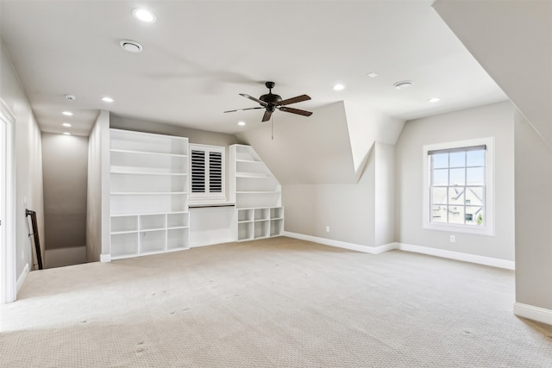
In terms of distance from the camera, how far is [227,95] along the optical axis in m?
4.13

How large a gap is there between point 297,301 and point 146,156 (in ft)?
14.0

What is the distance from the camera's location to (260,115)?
5.21m

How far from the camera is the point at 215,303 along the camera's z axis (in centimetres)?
311

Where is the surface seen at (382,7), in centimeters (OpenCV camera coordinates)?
(80, -133, 213)

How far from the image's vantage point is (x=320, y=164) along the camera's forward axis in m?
6.01

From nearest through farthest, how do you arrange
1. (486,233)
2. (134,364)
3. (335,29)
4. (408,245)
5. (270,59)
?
(134,364) < (335,29) < (270,59) < (486,233) < (408,245)

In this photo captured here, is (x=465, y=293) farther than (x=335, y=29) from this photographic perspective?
Yes

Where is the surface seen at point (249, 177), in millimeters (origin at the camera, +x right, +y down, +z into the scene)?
(-665, -153, 7133)

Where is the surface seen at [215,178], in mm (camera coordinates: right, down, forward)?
(-1441, -123, 6684)

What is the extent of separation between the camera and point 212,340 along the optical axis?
2.36 metres

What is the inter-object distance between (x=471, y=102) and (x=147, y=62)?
470 centimetres

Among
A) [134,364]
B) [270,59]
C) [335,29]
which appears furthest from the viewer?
[270,59]

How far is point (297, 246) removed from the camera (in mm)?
6047

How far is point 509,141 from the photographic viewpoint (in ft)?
14.5

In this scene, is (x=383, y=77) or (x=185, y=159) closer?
(x=383, y=77)

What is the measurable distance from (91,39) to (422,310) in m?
4.18

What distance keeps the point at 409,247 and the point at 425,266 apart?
1.15 metres

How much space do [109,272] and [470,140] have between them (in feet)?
20.4

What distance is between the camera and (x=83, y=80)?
358 centimetres

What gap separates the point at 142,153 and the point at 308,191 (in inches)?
146

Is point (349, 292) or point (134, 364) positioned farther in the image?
point (349, 292)

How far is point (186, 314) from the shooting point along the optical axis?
2.85 metres
